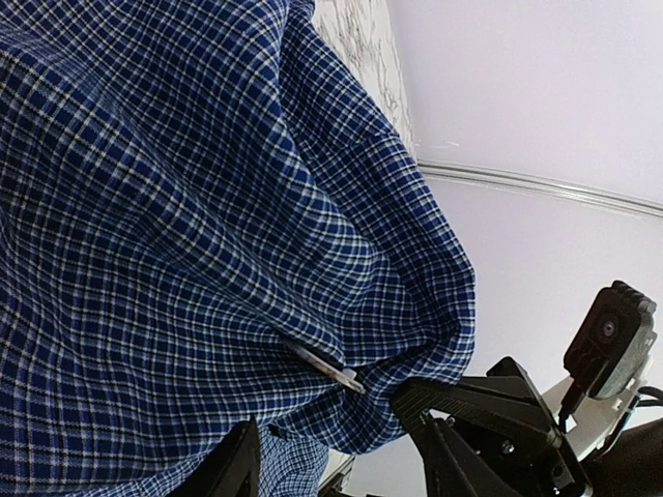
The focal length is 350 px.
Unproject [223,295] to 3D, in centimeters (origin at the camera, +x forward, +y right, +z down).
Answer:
(10.7, -3.7, 1.3)

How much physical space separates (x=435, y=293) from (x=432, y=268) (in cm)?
1.1

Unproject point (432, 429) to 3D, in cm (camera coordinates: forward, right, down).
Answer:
(8.4, 2.5, 4.7)

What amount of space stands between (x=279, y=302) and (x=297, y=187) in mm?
38

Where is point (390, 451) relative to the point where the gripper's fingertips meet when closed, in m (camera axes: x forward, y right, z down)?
(0.612, 0.116, 0.396)

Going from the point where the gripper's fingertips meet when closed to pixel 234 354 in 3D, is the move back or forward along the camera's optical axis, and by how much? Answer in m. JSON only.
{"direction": "forward", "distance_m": 0.023}

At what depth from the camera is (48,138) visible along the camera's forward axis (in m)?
0.061

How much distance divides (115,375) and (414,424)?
0.400ft

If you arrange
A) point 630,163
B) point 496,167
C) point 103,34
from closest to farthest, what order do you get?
point 103,34, point 630,163, point 496,167

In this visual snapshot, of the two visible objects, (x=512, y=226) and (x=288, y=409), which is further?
(x=512, y=226)

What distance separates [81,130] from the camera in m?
0.065

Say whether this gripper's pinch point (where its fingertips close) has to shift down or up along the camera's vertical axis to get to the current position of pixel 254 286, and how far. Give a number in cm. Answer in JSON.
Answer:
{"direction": "up", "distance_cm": 4.4}

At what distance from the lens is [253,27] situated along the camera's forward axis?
0.090 metres

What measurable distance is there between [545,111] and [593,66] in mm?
147

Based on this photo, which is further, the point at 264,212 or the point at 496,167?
the point at 496,167

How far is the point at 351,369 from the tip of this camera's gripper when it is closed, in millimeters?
46

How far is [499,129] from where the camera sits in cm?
65.3

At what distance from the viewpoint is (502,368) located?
0.186 meters

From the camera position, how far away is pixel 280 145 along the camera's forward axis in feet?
0.362

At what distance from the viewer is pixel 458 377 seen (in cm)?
14.1

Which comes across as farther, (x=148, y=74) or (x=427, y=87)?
(x=427, y=87)

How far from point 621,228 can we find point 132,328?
1006 mm

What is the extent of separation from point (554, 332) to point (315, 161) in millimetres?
761

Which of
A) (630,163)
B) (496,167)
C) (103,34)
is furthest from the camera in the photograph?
(496,167)

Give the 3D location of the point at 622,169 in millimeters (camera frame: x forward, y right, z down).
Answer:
(607, 655, -198)

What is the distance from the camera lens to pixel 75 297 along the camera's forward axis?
0.261 feet

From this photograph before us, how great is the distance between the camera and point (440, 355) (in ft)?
0.444
